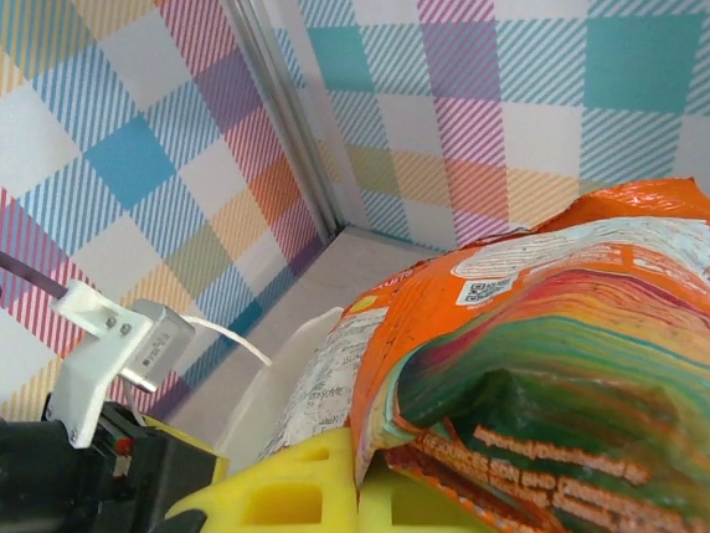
- What's the camera's distance to point (65, 471)?
- 226 mm or so.
- What's the camera's distance to point (3, 281)?
- 520 mm or so.
- What's the camera's distance to point (276, 318)?
- 764 mm or so.
- What's the camera's distance to point (396, 159)?
- 711 mm or so.
- What's the camera's distance to point (15, 77)?
- 483 mm or so.
